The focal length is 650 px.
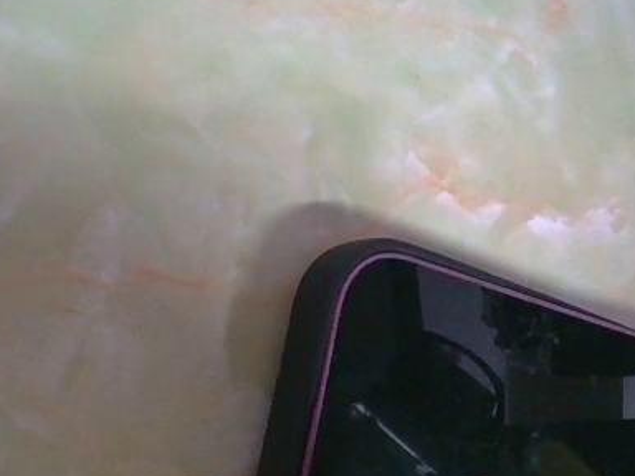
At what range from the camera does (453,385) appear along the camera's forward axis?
0.376 ft

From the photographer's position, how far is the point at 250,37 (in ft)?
0.380

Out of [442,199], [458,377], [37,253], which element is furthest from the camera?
[442,199]

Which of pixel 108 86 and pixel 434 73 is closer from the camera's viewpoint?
pixel 108 86

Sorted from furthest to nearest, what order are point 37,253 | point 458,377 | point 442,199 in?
point 442,199
point 458,377
point 37,253

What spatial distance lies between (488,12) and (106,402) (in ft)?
0.391

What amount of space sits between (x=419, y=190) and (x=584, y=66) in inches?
2.81

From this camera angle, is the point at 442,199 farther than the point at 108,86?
Yes

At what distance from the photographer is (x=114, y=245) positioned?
9.9 cm

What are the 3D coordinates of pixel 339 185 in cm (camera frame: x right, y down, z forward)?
(0.4, -1.0, 12.4)

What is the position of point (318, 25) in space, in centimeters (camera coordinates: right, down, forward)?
(0.0, -4.0, 12.5)

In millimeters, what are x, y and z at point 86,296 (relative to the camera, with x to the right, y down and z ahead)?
(-34, 9, 96)

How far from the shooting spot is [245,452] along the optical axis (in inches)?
4.24

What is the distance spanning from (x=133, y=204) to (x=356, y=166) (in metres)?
0.045

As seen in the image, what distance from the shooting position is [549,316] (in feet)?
0.426

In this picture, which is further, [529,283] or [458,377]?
[529,283]

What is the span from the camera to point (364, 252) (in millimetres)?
110

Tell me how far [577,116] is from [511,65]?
2.7 centimetres

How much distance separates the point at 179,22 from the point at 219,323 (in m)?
0.050

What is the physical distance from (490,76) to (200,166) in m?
0.077

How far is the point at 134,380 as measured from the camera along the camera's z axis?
99 millimetres

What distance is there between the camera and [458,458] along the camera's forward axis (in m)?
0.114

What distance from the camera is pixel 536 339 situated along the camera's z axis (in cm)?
12.7
